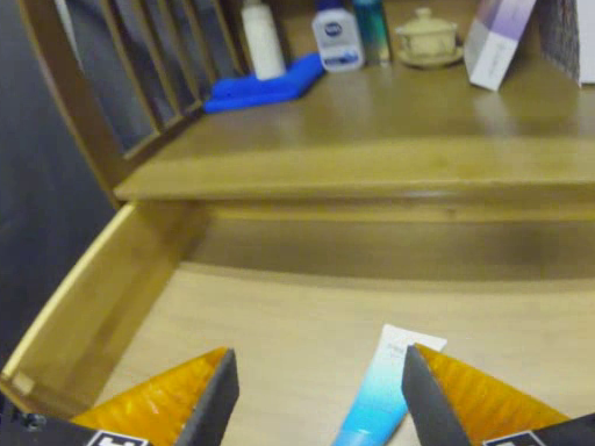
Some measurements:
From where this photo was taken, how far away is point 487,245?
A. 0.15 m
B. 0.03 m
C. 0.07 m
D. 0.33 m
D
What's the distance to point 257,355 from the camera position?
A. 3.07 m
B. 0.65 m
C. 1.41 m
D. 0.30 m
D
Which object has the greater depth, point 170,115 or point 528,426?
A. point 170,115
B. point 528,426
A
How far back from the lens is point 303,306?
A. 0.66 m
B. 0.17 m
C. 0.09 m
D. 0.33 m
D
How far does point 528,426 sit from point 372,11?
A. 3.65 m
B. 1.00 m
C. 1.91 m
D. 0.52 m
D
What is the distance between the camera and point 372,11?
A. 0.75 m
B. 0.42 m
B
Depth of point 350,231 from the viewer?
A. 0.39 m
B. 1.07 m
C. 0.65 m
A
